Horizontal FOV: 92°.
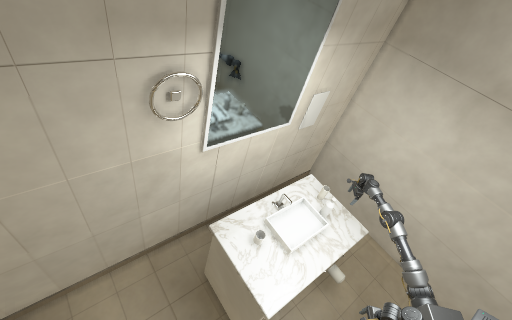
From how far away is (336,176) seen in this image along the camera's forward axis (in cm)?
309.2

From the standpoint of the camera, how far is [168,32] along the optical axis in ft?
3.451

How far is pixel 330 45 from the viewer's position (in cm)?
178.7

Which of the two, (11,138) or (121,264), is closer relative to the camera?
(11,138)

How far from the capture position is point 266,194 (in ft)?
9.906

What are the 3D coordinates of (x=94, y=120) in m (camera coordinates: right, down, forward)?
(-0.724, -0.177, 1.120)

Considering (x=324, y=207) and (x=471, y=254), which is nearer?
(x=324, y=207)

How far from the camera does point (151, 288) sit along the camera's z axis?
2.056 meters

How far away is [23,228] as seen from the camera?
1285 millimetres

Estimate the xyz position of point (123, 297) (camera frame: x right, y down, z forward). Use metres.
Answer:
(-1.044, 1.083, 1.969)

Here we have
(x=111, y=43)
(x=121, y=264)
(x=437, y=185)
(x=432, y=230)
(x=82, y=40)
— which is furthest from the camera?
(x=432, y=230)

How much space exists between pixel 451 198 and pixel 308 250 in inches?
57.02

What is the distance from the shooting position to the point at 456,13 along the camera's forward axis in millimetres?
1799

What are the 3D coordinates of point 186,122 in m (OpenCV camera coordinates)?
(-0.406, -0.219, 1.461)

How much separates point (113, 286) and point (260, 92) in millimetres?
1905

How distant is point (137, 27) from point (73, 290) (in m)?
2.028

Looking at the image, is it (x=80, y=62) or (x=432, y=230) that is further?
(x=432, y=230)

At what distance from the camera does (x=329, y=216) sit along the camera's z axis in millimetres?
1964

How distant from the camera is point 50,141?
1.067 meters

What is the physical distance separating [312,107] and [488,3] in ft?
4.315

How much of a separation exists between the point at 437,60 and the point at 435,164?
86.7 centimetres

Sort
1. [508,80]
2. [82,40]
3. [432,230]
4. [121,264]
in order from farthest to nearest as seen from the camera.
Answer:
1. [432,230]
2. [121,264]
3. [508,80]
4. [82,40]

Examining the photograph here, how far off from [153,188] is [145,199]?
0.108m
